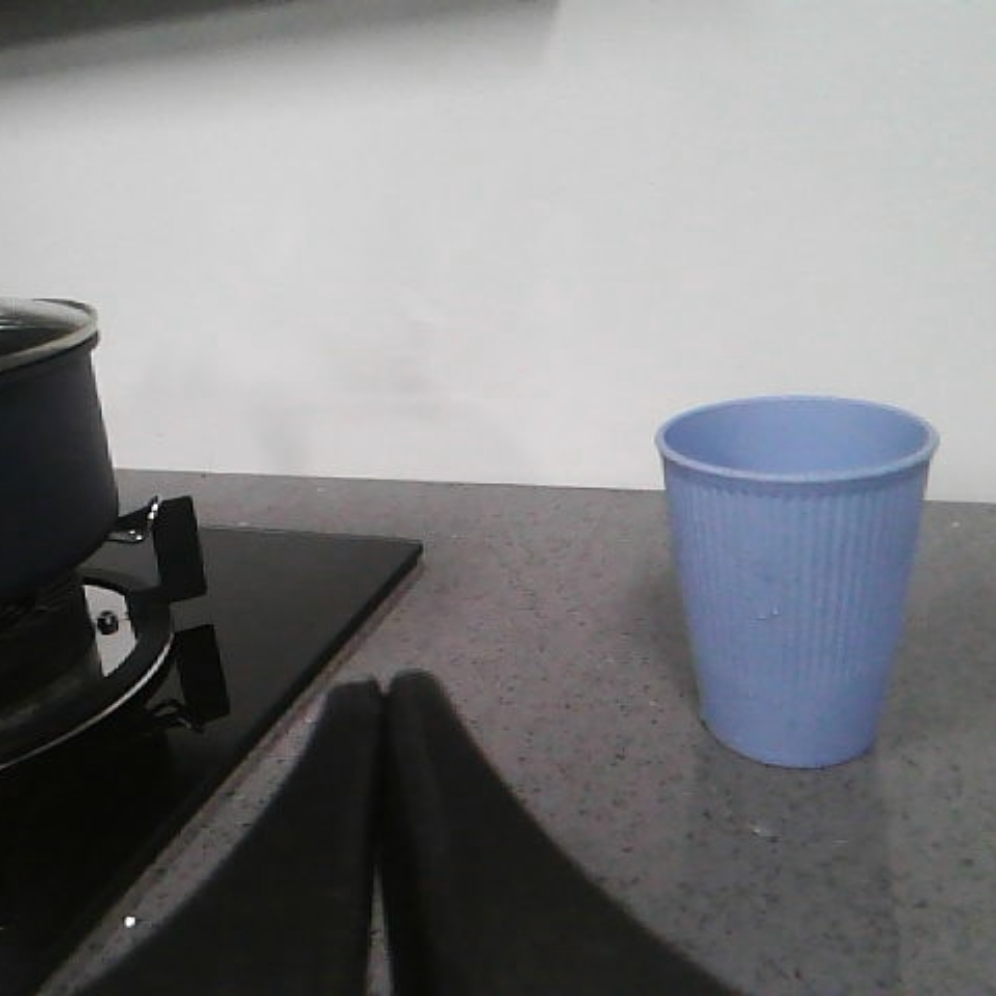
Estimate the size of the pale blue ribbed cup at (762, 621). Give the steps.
Real span ≈ 12.3 cm
Edge pixels: (738, 749), (805, 396)
Span in the image = √((805 − 738)² + (749 − 396)²) = 359 px
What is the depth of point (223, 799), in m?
0.353
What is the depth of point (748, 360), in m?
0.552
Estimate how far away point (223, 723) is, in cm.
38.6
